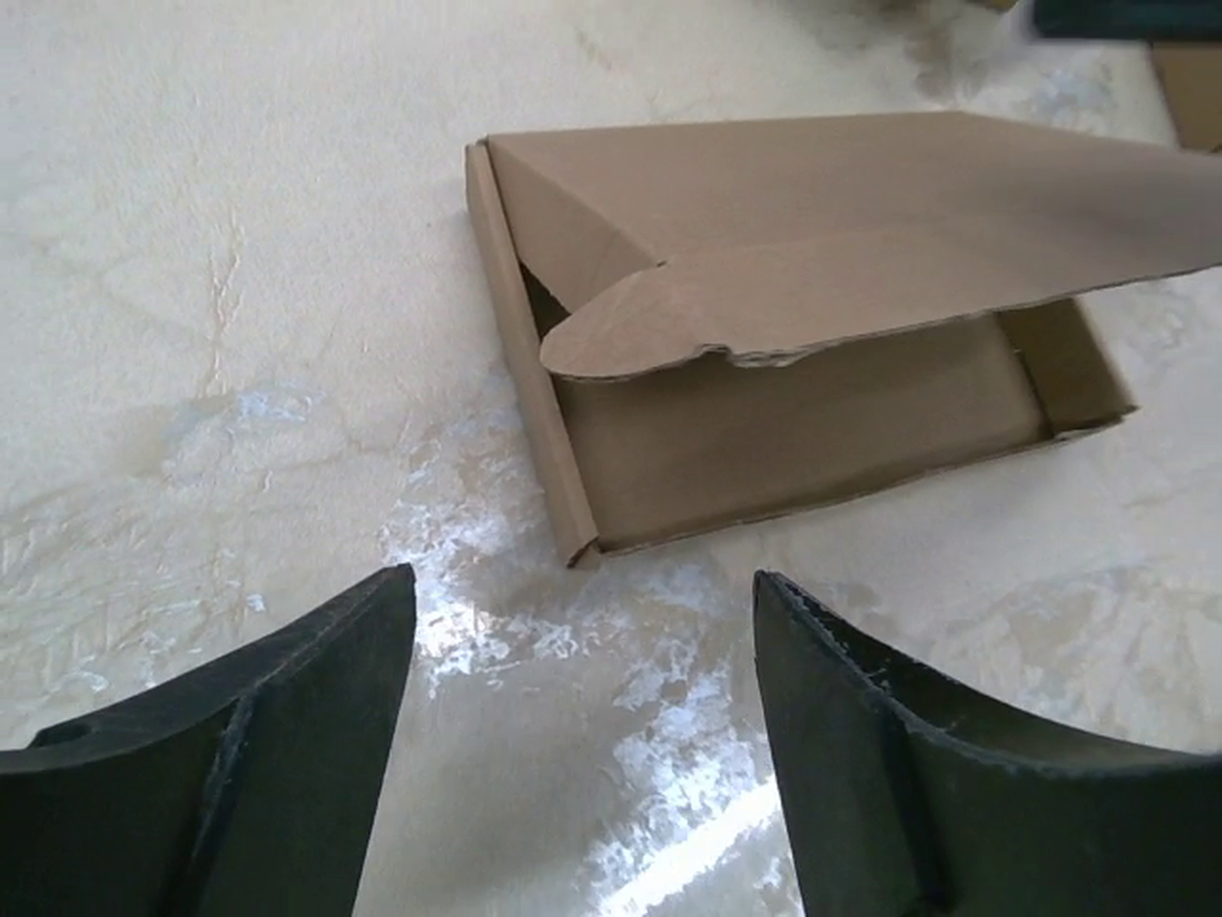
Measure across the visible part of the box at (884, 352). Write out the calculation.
Actual size ≈ 12.3 cm
Edges: (829, 120), (914, 478)
Size in the image = √((914 - 829)² + (478 - 120)²) = 368 px
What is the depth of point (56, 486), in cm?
19.6
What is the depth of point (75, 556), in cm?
19.1
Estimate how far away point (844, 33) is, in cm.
33.4
